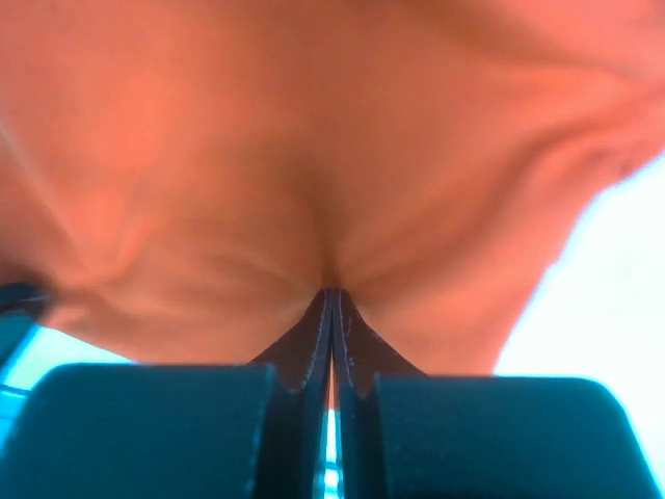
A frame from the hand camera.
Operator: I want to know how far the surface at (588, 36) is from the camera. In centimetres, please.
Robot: Looks like 11.4 cm.
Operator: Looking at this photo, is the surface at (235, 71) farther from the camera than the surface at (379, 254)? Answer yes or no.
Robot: no
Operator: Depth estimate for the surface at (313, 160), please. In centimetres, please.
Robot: Its depth is about 13.5 cm.
